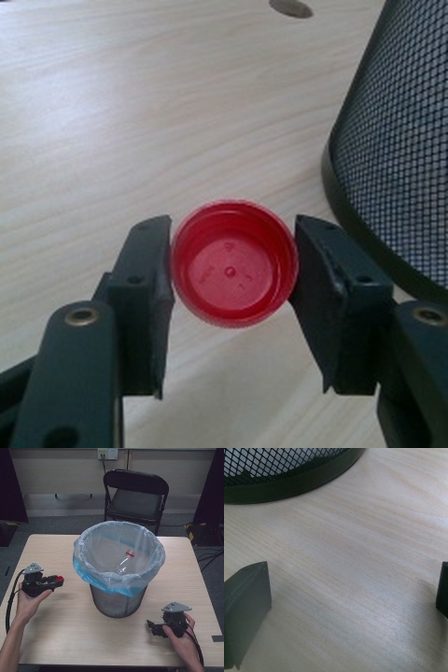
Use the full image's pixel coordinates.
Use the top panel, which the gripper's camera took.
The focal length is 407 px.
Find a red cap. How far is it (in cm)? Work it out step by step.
Position in the image: (232, 262)
Endpoints: (235, 200), (235, 327)
Apparent size = 327 - 200 = 127 px
Actual size ≈ 2.9 cm
Depth = focal length × actual size / apparent size = 407 × 2.9 / 127 = 9.3 cm
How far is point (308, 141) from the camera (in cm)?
28.2
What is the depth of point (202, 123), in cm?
27.4
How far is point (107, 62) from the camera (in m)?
0.304
